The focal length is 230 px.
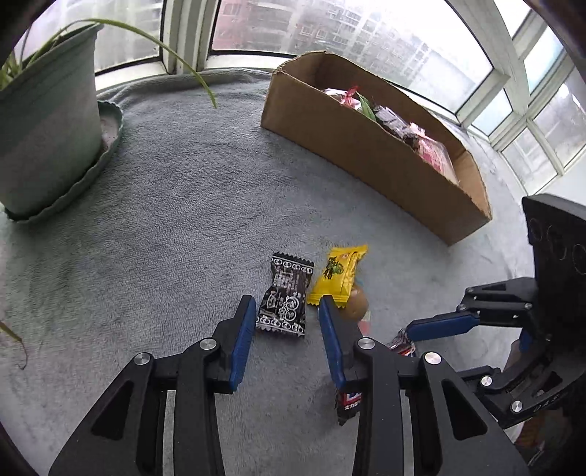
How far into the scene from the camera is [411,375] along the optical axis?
0.061 meters

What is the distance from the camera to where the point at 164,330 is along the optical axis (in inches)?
4.06

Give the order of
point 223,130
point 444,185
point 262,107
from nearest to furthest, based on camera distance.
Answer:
point 444,185
point 223,130
point 262,107

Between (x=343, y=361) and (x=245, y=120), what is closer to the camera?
(x=343, y=361)

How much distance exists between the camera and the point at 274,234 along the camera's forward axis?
0.149 meters

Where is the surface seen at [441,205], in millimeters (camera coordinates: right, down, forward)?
(143, -36, 174)

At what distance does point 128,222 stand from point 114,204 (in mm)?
22

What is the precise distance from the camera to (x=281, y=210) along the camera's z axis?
0.159 meters

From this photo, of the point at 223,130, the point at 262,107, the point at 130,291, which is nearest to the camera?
the point at 130,291

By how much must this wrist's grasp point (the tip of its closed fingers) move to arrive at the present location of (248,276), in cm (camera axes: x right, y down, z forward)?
(-2.4, -1.5, 0.1)

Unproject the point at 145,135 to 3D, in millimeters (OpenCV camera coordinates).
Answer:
(-127, -96, 154)

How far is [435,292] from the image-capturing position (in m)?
0.173

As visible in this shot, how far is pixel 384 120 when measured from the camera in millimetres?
168

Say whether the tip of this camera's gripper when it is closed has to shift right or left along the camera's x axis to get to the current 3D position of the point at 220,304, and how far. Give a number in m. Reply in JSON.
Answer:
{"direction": "left", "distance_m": 0.038}

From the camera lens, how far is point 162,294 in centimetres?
11.1

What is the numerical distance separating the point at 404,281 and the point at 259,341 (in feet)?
0.408

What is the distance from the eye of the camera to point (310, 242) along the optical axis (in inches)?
6.11

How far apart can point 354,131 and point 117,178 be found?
18.9 cm

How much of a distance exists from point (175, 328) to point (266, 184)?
119 millimetres

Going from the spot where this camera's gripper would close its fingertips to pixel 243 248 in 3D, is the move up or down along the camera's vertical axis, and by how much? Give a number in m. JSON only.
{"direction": "up", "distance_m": 0.031}

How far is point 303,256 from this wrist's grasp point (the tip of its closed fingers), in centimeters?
3.3

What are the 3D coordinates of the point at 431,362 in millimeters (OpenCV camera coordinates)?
(52, 43, 61)

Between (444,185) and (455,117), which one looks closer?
(444,185)

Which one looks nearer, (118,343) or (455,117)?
(118,343)

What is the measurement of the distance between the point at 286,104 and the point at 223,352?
18.2cm

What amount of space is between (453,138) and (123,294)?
1.350 feet

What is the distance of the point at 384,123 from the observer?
16.7cm
